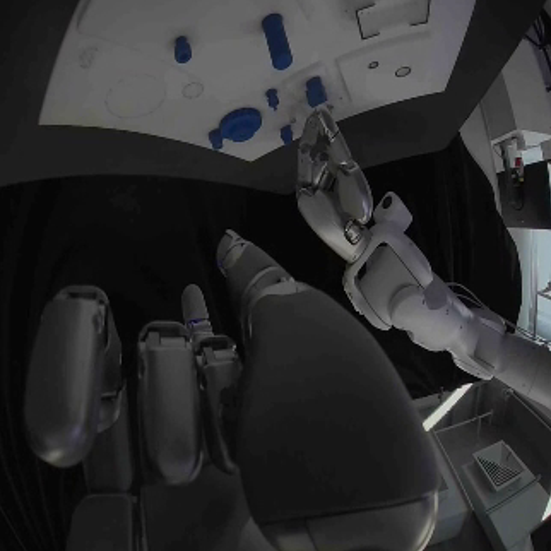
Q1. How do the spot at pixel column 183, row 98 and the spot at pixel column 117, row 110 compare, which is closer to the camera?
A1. Looks like the spot at pixel column 117, row 110.

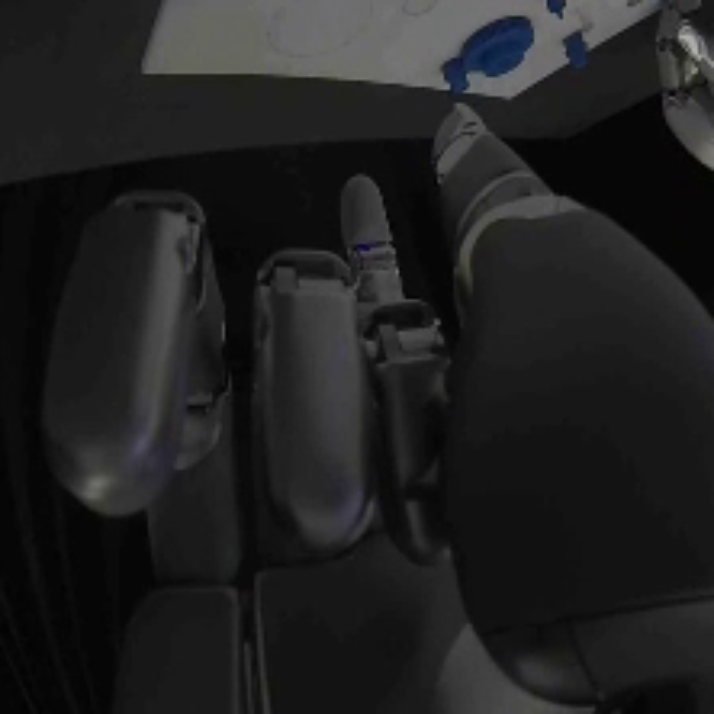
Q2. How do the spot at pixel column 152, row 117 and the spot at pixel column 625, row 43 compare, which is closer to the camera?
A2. Looks like the spot at pixel column 152, row 117.

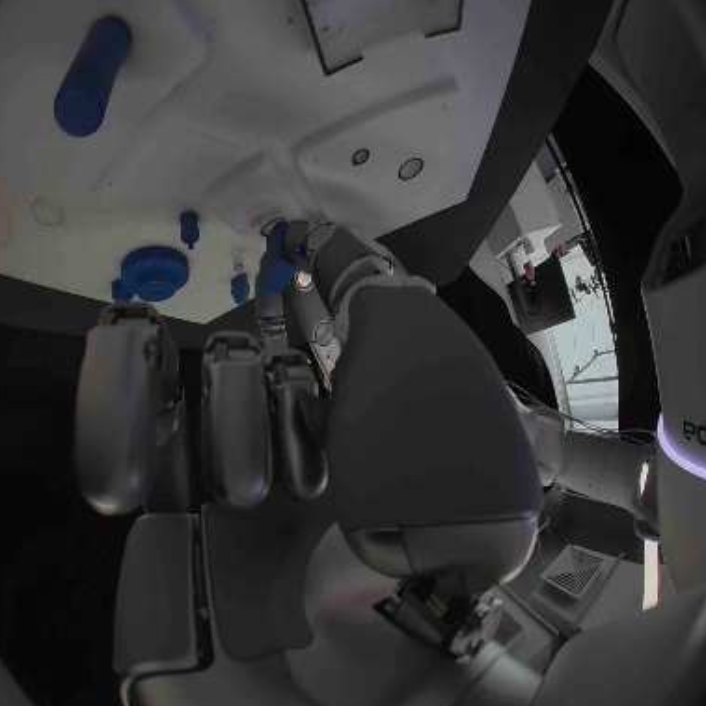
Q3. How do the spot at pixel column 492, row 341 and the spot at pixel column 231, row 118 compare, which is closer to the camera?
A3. Looks like the spot at pixel column 231, row 118.

